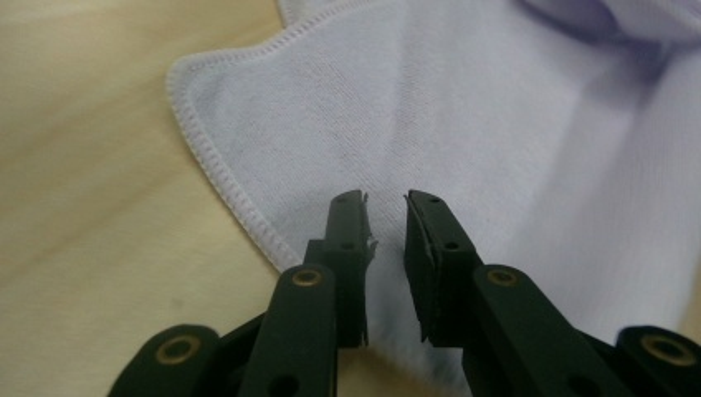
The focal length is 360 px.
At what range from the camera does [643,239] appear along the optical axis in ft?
0.512

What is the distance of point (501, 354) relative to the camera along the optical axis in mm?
57

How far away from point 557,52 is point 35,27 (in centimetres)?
24.1

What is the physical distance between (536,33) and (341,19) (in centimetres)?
12.4

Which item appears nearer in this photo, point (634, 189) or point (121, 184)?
point (121, 184)

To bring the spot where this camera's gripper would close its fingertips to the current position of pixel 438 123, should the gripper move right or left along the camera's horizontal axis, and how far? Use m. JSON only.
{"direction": "right", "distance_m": 0.028}

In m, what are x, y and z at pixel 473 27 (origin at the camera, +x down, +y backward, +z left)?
(-0.092, -0.191, -0.067)

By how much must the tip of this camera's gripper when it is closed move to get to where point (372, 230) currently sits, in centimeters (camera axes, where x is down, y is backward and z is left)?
(0.3, 0.6, 0.4)

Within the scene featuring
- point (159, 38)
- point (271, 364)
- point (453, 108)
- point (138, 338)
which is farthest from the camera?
point (453, 108)

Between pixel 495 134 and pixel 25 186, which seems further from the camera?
pixel 495 134

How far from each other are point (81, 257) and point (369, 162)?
0.285 ft

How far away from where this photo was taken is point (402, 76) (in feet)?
0.510

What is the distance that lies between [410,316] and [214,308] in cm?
5.3

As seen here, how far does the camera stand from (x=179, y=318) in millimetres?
92

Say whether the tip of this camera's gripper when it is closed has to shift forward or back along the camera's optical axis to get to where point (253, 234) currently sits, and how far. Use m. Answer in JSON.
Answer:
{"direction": "back", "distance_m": 0.021}

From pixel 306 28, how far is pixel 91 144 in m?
0.087

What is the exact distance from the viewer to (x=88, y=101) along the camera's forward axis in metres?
0.111

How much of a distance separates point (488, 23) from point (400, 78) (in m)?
0.083

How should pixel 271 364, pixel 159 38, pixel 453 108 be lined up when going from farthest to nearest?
pixel 453 108, pixel 159 38, pixel 271 364

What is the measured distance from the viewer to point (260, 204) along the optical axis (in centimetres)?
9.8

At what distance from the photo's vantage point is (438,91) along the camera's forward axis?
162 millimetres

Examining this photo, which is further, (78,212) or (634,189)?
(634,189)

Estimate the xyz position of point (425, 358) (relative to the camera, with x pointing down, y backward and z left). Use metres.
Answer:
(0.042, -0.093, -0.020)

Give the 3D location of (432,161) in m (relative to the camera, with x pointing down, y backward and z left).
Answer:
(-0.014, -0.137, -0.032)

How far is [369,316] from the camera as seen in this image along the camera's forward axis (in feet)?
0.308

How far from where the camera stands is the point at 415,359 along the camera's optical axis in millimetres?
92

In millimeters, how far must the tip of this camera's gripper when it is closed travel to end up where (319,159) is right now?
28
